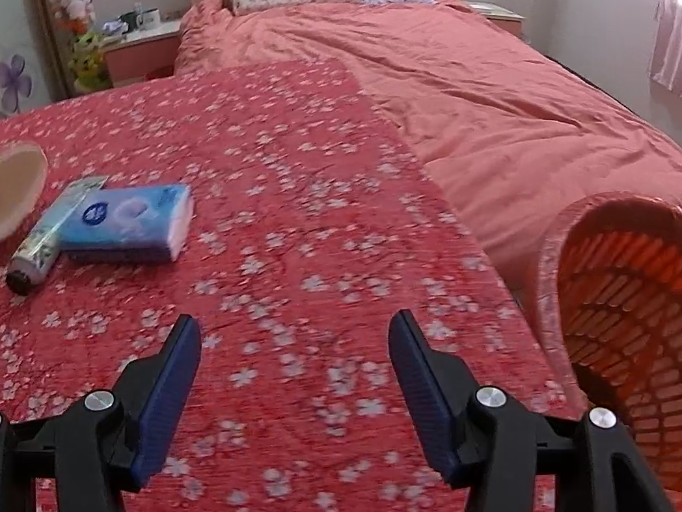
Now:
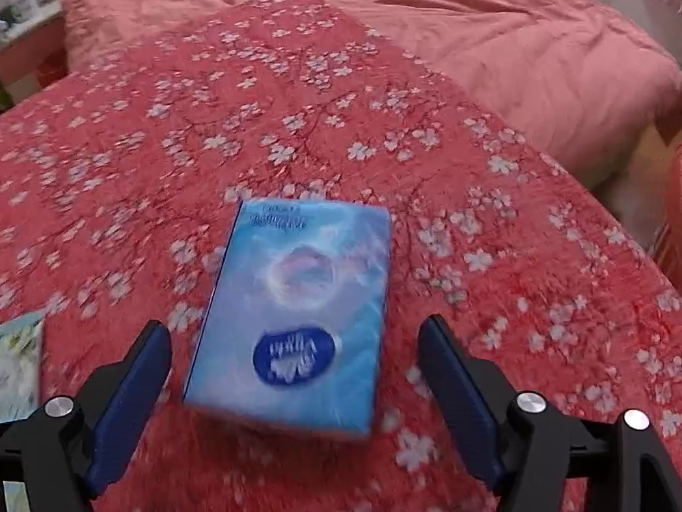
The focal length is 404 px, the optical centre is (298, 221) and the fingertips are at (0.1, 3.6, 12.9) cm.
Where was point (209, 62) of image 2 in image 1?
[254, 103]
